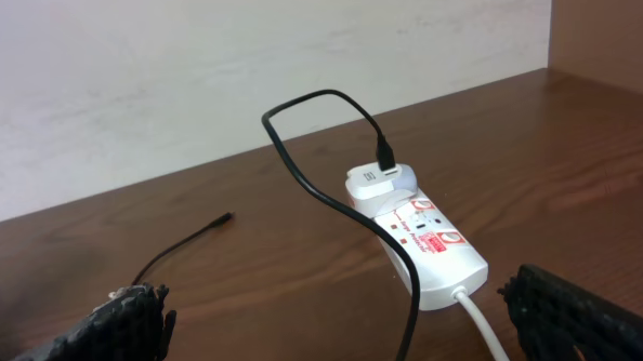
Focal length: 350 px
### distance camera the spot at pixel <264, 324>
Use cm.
I'd say 29.8 cm.

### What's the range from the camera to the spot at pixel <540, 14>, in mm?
Close to 601 mm.

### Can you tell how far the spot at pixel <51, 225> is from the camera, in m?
The depth is 0.535 m.

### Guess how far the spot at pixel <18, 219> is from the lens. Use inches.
Looks like 22.8 in.

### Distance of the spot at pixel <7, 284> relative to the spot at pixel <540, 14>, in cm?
Approximately 88.7 cm.

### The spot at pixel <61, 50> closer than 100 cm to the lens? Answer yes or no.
yes

